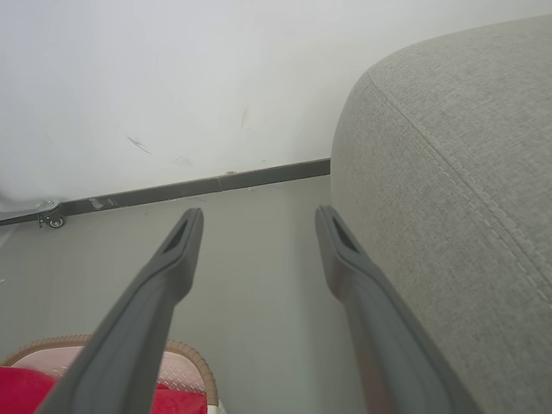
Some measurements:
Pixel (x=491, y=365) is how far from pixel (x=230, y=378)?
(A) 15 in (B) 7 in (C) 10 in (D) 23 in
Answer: (A) 15 in
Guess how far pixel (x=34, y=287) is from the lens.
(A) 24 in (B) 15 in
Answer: (A) 24 in
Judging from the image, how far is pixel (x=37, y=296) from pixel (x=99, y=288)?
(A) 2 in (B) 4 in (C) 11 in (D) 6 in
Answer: (D) 6 in
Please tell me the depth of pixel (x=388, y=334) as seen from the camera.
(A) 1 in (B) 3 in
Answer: (B) 3 in
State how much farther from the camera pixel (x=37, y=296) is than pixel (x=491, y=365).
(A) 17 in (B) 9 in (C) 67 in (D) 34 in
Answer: (A) 17 in
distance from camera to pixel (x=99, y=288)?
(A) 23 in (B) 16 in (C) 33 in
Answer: (A) 23 in
